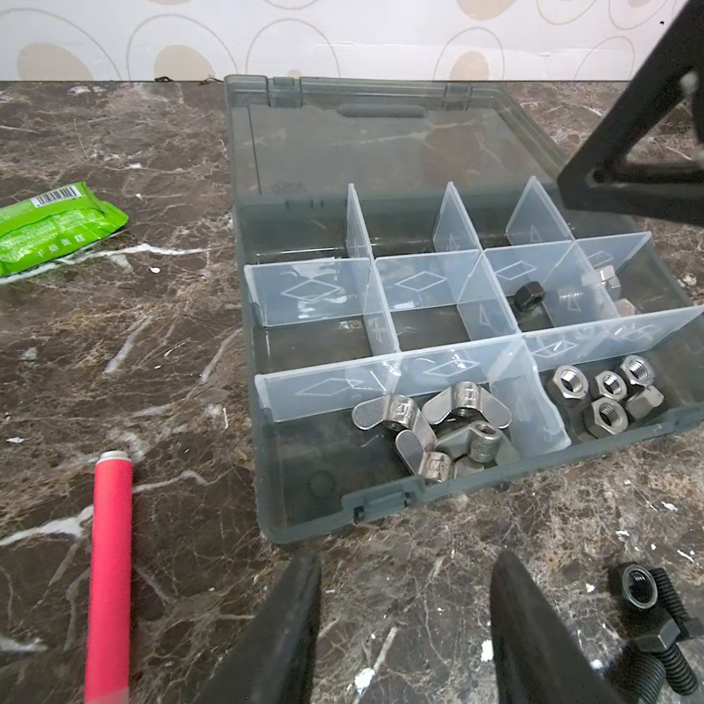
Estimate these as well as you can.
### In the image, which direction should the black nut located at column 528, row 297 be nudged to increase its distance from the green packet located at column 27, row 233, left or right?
Right.

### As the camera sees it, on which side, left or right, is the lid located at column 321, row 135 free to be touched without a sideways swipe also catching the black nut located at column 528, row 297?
Left.

